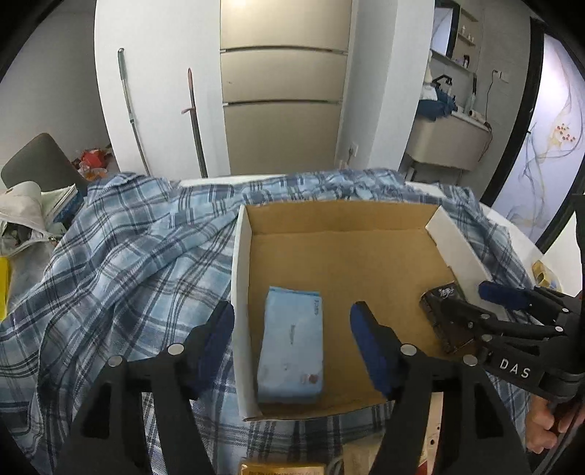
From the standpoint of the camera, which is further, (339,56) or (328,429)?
(339,56)

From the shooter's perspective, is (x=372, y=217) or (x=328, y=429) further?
(x=372, y=217)

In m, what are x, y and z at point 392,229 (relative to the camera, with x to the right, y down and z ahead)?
(0.122, -0.021, 0.255)

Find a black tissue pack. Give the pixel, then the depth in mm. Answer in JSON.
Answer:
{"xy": [439, 316], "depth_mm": 164}

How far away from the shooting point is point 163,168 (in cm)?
137.0

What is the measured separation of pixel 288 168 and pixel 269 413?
106.3cm

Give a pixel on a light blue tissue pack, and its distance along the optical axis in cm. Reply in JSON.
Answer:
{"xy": [290, 347], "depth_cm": 13.6}

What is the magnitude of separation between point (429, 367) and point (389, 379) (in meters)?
0.016

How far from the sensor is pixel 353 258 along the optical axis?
0.736 ft

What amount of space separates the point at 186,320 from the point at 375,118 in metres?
1.266

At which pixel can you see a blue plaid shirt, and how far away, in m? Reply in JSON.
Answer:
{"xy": [128, 256], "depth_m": 0.189}

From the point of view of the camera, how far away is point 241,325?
0.140 metres

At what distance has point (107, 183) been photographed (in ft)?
0.762

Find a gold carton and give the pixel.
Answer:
(542, 272)

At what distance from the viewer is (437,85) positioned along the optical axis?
1097 mm

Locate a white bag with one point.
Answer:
(22,208)

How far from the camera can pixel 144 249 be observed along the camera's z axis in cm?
20.1

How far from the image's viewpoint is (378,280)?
8.17 inches

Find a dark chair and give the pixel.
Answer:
(36, 161)

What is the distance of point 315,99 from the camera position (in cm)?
81.2

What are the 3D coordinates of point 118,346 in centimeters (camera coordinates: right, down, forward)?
(-14.5, 8.3, 13.1)

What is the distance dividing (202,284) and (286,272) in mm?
79

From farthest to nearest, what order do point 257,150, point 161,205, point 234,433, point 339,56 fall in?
1. point 257,150
2. point 339,56
3. point 161,205
4. point 234,433
